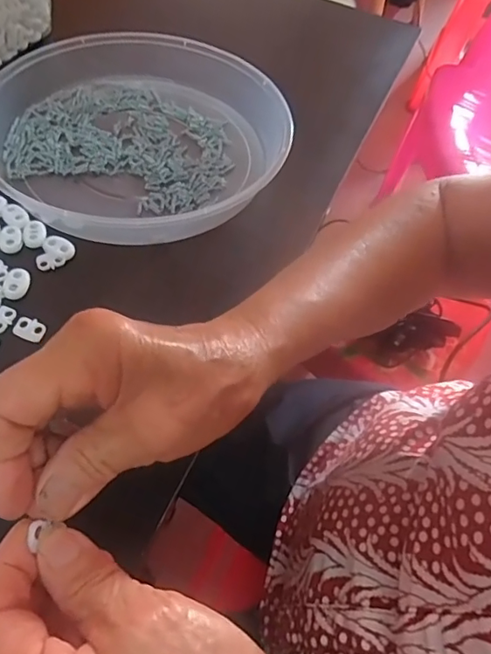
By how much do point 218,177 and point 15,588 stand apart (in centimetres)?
31.4

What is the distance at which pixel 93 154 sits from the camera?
0.402 m

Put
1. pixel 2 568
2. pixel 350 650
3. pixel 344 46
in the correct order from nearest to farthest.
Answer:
pixel 2 568
pixel 350 650
pixel 344 46

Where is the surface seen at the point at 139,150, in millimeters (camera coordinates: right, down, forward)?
(-86, -144, 411)

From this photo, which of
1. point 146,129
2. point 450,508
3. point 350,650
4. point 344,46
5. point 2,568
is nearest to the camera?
point 2,568

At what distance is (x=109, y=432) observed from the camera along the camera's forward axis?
0.192 metres

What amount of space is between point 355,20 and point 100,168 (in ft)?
1.228

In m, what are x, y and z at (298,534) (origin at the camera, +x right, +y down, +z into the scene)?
(0.037, 0.150, 0.384)

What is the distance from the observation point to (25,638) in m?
0.159

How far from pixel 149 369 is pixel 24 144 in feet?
0.988

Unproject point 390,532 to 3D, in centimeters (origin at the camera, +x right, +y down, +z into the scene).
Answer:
(8.1, 11.4, 29.9)

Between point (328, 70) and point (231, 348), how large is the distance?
0.439 meters

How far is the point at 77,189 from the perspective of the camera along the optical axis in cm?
38.4

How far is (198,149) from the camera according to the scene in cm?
42.0

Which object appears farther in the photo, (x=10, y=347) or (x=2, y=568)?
(x=10, y=347)

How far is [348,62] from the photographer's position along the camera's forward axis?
0.542 m

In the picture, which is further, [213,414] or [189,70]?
[189,70]

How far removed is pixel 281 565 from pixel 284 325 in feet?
0.833

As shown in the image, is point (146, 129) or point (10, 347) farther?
point (146, 129)

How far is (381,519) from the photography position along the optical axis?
307 mm

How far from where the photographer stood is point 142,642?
160 millimetres

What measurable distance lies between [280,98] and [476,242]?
206 millimetres

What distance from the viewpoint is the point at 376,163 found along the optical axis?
5.341 ft
